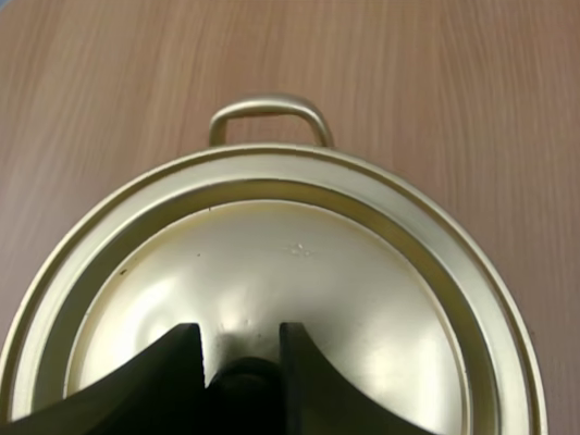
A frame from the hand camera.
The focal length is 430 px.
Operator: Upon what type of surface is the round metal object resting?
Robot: The round metal object is resting on a brown surface with a wood-grain appearance.
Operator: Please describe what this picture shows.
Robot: The picture shows a round, gold-coloured metal object with a looped handle on a wood-grain surface, with the dark fingers of a gripper in the foreground.
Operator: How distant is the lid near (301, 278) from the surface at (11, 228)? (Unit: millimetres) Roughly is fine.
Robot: 220 millimetres
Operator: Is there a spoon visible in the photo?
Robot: No, there is not.
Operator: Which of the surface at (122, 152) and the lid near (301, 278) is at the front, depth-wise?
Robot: The lid near (301, 278)
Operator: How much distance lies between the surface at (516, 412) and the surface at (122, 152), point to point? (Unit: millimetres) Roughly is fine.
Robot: 253 millimetres
